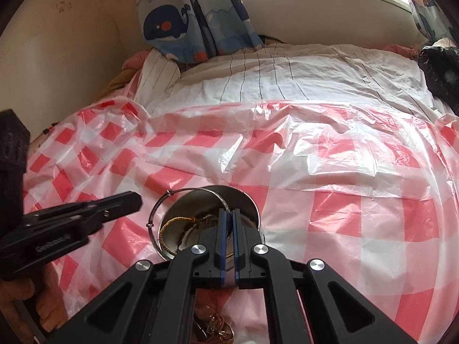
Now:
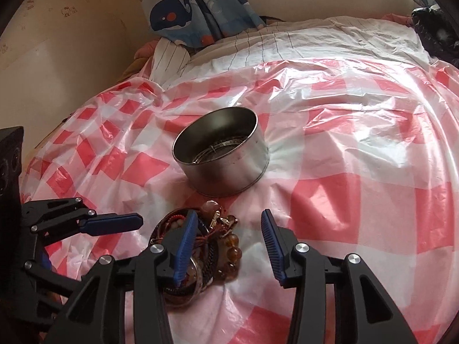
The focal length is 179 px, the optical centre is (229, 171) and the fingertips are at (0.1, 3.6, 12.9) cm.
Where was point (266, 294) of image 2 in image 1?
out of view
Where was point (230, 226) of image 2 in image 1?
[227, 339]
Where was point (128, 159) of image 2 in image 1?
[108, 223]
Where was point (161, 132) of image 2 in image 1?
[142, 190]
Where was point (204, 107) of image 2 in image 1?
[192, 160]
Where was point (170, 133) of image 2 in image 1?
[152, 193]
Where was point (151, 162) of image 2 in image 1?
[133, 231]
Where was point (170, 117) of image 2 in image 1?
[153, 168]
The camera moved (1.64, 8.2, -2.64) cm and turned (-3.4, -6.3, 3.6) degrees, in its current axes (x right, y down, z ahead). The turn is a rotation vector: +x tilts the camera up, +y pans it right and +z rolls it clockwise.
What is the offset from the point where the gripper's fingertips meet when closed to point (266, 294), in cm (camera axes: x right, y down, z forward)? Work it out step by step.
Same point in image 1: out of view, so can't triangulate
Depth by eye ≈ 9.9 cm
Right of the camera ≈ 2.5 cm
Down from the camera ≈ 8.4 cm
Offset = (right, down, depth) − fingertips = (2.5, 8.4, 9.9) − (0.1, 3.6, 12.9) = (2.4, 4.8, -3.0) cm
Between the fingers? no
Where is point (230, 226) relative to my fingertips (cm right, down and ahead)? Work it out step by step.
Same point in image 1: (227, 339)
Lens distortion: too large to triangulate
Depth by eye ≈ 13.1 cm
Right of the camera ≈ 0.0 cm
Down from the camera ≈ 4.2 cm
Offset = (right, down, depth) − fingertips = (0.0, 4.2, 13.1) − (0.1, 3.6, 12.9) = (-0.1, 0.6, 0.2) cm
Between the fingers? yes
